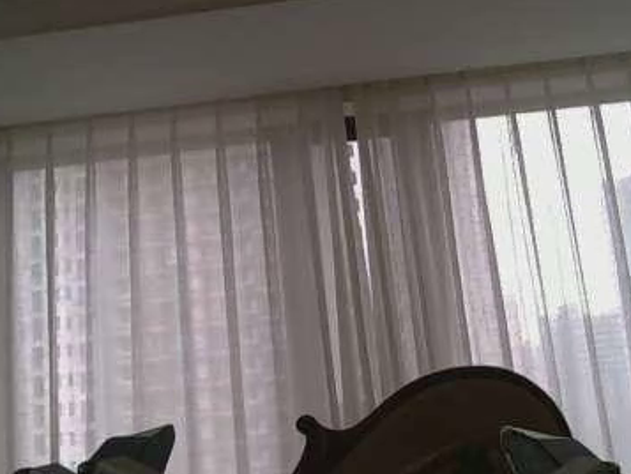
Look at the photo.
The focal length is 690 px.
the spot at (585,267) observed depth = 282 cm
range to the spot at (149,152) = 305 cm
the spot at (103,294) camera distance = 291 cm
straight-line distance the spot at (149,152) to the spot at (36,230) = 60 cm
Distance (the spot at (458,202), the spot at (621,389)) = 99 cm
camera range to the spot at (34,262) = 297 cm
the spot at (621,389) z-depth = 268 cm
depth of the spot at (36,230) = 300 cm
